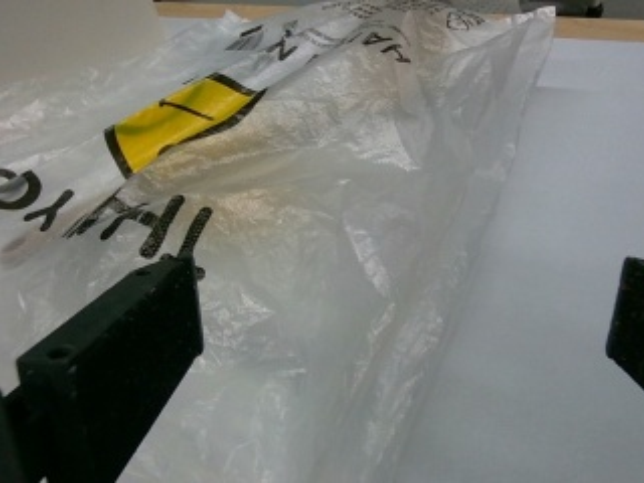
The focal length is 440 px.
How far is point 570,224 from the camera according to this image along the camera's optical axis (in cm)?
20.6

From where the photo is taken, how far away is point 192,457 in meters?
0.16

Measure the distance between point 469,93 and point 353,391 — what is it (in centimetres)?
18.5

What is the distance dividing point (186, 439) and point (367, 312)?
84 millimetres

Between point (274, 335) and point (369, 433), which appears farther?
point (274, 335)

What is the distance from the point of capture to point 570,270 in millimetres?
188

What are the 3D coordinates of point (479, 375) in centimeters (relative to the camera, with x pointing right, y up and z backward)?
(6.1, -5.1, -16.3)

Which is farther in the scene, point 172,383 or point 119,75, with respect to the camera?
point 119,75

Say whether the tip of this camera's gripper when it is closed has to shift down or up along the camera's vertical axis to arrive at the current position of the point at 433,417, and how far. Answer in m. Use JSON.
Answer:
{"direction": "down", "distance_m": 0.058}

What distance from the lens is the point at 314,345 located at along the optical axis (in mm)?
181

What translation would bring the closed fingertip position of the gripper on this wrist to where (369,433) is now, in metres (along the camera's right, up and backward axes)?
(-0.002, -0.062, -0.042)

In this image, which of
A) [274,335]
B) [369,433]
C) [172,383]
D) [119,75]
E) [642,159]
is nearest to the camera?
[172,383]

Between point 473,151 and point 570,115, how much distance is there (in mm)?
82

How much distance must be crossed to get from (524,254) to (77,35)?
37.4cm

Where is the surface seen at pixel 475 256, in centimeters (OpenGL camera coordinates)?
(7.3, -0.7, -20.1)

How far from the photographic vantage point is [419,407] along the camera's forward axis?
0.16 meters

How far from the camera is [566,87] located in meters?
0.29

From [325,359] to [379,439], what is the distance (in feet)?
0.12

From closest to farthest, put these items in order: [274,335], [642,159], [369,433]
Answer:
[369,433]
[274,335]
[642,159]

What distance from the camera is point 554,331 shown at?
169 millimetres

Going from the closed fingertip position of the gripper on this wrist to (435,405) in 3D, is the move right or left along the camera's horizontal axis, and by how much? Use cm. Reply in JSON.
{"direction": "right", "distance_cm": 2.4}

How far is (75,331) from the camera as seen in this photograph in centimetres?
6.7

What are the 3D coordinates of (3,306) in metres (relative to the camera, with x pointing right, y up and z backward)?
(-0.160, -0.033, -0.234)

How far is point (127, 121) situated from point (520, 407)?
25.7cm

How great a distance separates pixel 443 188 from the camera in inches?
9.10

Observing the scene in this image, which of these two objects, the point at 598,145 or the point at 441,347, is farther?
the point at 598,145

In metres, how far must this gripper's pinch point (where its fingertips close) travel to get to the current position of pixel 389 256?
0.10
